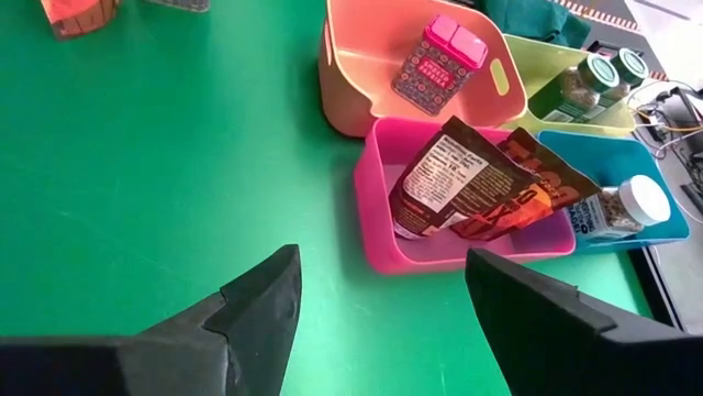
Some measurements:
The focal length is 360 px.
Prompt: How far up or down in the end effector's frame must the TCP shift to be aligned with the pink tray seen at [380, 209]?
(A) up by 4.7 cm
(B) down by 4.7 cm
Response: (B) down by 4.7 cm

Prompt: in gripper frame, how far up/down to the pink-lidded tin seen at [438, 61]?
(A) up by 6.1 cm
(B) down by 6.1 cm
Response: (A) up by 6.1 cm

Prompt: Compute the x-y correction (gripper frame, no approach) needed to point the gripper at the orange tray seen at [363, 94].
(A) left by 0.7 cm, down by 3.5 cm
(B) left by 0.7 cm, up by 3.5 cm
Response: (B) left by 0.7 cm, up by 3.5 cm

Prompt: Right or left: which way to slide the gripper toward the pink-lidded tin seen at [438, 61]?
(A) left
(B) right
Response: (B) right

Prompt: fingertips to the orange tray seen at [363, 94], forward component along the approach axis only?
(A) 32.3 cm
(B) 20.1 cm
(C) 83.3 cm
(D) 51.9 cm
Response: (B) 20.1 cm

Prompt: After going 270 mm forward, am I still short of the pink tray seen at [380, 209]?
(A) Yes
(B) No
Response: (B) No

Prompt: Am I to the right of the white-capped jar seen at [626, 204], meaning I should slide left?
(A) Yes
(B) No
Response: (B) No

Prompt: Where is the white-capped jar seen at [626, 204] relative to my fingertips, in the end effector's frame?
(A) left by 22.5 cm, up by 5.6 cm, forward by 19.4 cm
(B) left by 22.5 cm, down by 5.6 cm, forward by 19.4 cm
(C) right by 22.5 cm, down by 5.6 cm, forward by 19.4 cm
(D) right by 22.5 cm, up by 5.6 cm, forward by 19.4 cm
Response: (C) right by 22.5 cm, down by 5.6 cm, forward by 19.4 cm

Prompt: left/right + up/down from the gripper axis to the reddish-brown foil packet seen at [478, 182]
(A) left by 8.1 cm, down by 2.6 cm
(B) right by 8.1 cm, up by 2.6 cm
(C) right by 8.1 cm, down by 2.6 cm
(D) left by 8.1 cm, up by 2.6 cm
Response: (C) right by 8.1 cm, down by 2.6 cm

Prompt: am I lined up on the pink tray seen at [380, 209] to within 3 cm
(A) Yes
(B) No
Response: (B) No

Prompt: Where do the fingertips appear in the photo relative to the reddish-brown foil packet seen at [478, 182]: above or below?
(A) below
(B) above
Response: (A) below

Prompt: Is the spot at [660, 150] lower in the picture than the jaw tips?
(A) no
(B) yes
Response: (A) no

